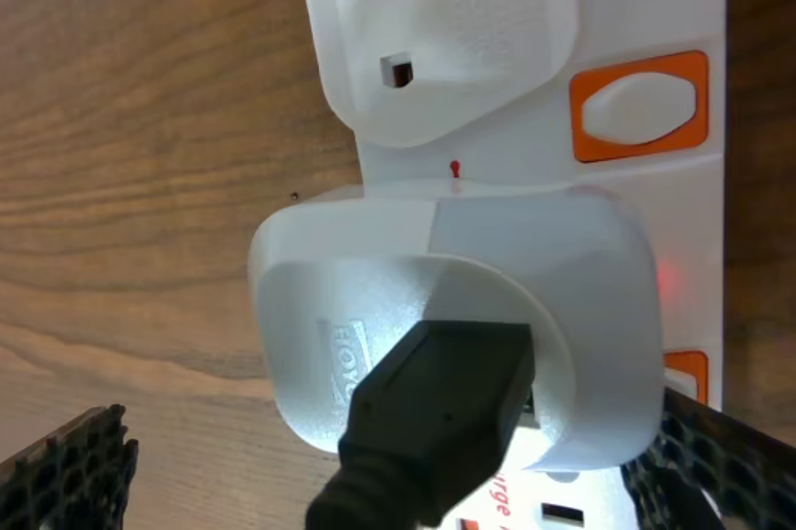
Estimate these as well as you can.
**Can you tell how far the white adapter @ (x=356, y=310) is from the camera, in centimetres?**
7.6

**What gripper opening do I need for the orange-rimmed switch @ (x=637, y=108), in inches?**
0.8

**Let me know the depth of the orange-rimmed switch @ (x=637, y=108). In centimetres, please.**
8.1

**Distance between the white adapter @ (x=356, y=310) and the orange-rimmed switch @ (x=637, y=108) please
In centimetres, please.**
5.7

